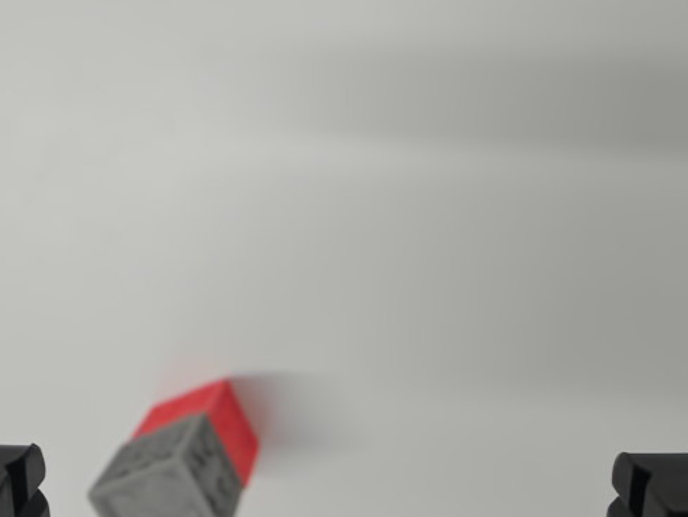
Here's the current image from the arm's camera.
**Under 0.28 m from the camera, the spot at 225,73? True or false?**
False

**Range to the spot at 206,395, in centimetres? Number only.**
44.0

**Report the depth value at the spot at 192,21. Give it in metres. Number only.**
0.412

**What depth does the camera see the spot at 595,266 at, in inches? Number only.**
17.0

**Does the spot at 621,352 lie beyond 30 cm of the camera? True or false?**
True

